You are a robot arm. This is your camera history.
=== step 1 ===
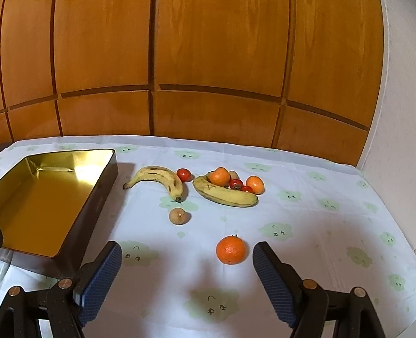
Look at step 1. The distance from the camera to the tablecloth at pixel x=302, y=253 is 27cm.
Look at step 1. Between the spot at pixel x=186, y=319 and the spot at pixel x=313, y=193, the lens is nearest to the spot at pixel x=186, y=319.
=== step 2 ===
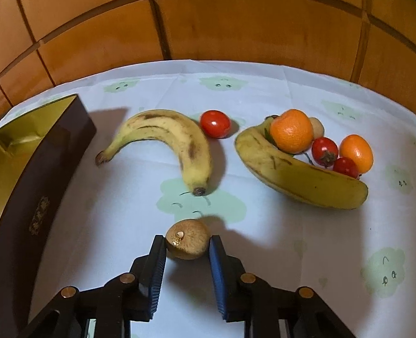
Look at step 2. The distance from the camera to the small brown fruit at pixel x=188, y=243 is 11cm.
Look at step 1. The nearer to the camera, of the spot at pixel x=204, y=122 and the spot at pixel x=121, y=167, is the spot at pixel x=121, y=167.
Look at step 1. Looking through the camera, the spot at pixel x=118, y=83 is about 52cm away.
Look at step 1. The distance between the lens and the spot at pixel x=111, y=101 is 55cm.
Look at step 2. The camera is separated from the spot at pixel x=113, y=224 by 14cm.
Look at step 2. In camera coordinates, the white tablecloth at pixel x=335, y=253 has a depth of 12cm.
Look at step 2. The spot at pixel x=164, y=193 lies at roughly 16cm from the camera.
